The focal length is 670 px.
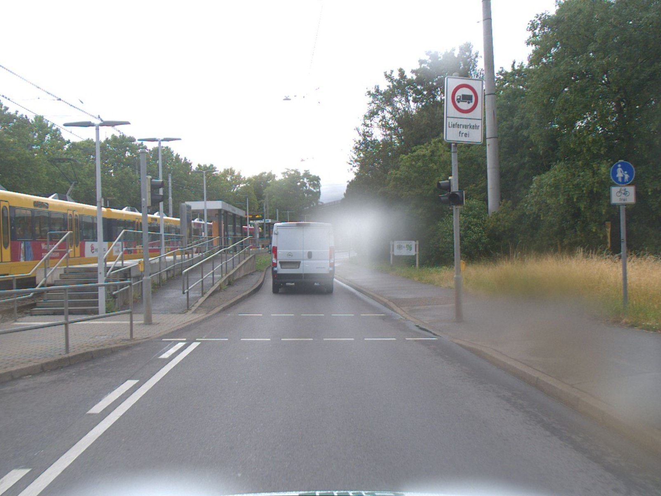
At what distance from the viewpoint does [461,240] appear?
30224mm

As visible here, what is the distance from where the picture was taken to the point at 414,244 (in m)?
31.9

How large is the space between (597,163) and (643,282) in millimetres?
12181

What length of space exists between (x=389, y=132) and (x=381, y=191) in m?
8.86

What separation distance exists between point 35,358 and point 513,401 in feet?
18.9

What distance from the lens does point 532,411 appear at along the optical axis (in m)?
6.16

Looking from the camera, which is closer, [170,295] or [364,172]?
[170,295]

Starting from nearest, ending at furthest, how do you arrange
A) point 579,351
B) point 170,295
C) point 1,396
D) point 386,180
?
point 1,396, point 579,351, point 170,295, point 386,180

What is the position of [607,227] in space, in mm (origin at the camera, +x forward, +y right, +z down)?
(23930, 9853, -710)

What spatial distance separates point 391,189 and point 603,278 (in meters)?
22.9

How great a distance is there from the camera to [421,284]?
70.8 ft

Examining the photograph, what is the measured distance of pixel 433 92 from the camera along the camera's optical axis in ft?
43.7

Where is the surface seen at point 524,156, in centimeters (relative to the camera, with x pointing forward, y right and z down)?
(2947, 850, -385)

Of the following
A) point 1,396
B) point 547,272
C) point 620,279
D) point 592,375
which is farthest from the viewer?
point 547,272

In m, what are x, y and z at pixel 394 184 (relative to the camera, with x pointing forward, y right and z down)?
(34.35, 3.29, -3.13)

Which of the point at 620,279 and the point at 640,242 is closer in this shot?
the point at 620,279

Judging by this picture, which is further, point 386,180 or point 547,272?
point 386,180

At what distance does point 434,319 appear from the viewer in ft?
43.8

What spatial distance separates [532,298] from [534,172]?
50.7 feet

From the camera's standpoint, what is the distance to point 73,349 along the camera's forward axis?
9107 millimetres

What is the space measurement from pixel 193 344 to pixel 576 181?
1857 cm

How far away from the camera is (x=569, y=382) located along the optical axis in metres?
6.79

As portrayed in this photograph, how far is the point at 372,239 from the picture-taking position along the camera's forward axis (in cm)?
4404
